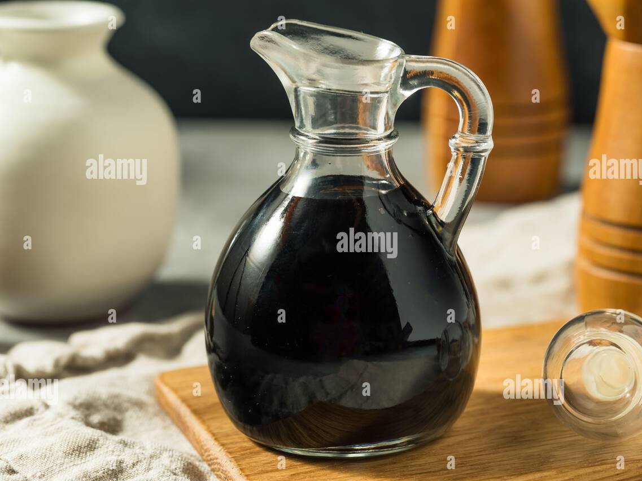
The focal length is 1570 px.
The real-world distance between the glass cruet at <350, 260> and the glass bottle neck at <341, 168> is approximately 3.2 cm.
Judging by eye, the pouring spout at <334, 76> is 49.0 cm from the camera.
From the viewpoint of this photo, the glass stopper at <609, 375> is 52.5 cm away.
From the lens, the glass pitcher handle at <460, 143> is about 51.2 cm away.
The camera sees the glass bottle neck at <341, 168> at a depth of 50.3 cm.
Measured from the camera, the closer of the glass cruet at <350, 260> and pixel <148, 253> is the glass cruet at <350, 260>.
The depth at pixel <463, 345> is 51.2 cm.
The distance from the camera to pixel <90, 446> is 54.2 cm.
